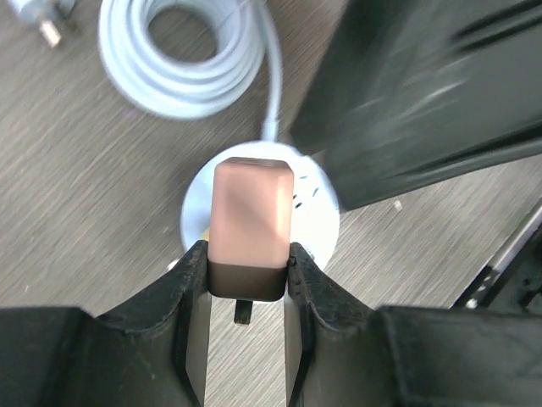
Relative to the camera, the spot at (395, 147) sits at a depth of 0.071 m.
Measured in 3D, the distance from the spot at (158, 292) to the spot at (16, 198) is 0.205 m.
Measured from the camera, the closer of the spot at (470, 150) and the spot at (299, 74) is the spot at (470, 150).
